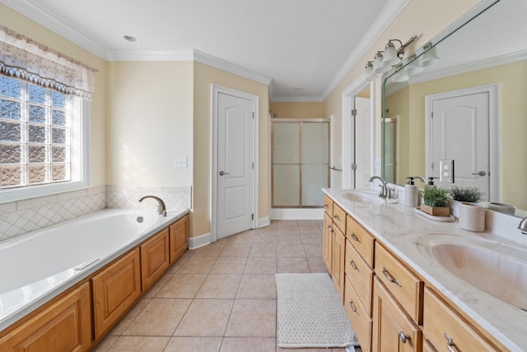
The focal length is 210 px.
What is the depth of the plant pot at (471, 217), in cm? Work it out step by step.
Edge pixels: (472, 203), (472, 232)
True size ≈ 13.6 cm
Size in pixels = 232 - 203 = 29 px
Depth = focal length * true size / size in pixels = 210 * 13.6 / 29 = 98.5 cm
